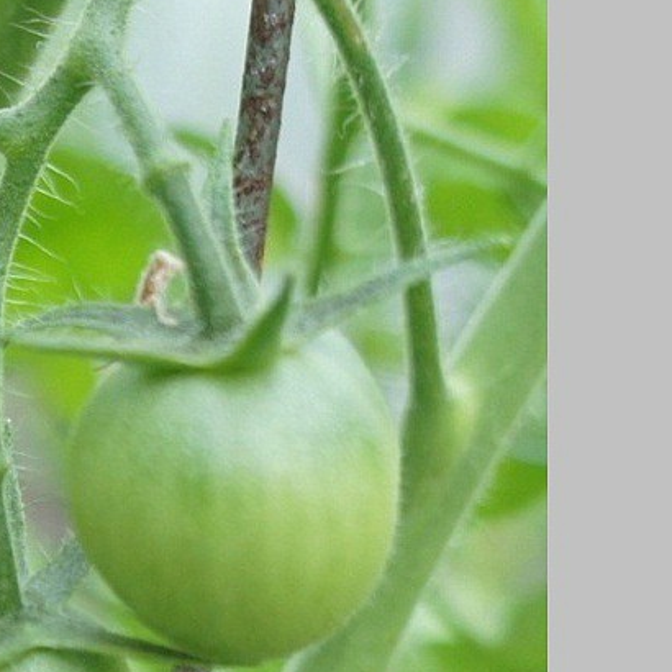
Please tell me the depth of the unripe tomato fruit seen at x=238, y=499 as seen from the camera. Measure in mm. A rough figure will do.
203 millimetres
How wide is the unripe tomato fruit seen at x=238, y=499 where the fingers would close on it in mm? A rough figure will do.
26 millimetres
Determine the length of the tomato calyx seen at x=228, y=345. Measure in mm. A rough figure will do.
39 millimetres
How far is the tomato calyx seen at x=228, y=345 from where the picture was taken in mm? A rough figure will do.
208 millimetres
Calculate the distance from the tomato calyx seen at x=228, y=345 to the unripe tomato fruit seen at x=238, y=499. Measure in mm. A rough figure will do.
13 millimetres
